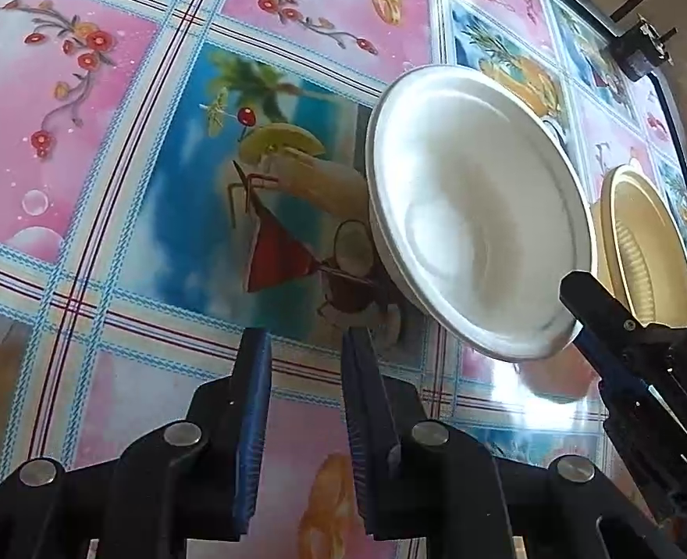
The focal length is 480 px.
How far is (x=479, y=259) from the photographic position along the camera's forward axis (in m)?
0.237

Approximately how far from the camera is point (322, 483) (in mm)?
169

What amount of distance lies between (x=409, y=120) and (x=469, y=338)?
8.7 cm

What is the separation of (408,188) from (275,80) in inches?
3.11

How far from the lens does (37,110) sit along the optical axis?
14.8 cm

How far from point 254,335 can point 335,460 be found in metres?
0.083

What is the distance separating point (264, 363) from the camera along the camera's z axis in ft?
0.353

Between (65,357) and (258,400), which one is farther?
(65,357)

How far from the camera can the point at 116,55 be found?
17.1 centimetres

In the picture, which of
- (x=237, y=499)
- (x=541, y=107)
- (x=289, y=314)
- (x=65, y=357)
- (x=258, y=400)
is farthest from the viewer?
(x=541, y=107)

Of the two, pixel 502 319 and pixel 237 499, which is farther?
pixel 502 319

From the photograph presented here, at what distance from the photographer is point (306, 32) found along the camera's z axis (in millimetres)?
225

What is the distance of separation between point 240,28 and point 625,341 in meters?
0.221

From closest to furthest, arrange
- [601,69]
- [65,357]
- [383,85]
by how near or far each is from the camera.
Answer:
1. [65,357]
2. [383,85]
3. [601,69]

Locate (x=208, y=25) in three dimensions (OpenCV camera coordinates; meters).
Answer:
(-0.062, -0.118, 0.197)

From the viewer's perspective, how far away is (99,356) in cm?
14.3

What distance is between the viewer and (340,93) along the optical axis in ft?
0.733

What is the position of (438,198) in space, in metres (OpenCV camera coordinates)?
(0.047, -0.039, 0.233)

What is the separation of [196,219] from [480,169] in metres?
0.142

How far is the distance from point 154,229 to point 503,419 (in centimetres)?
17.9

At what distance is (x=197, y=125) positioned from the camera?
18.1 cm

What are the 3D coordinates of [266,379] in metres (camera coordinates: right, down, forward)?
(-0.017, 0.022, 0.105)
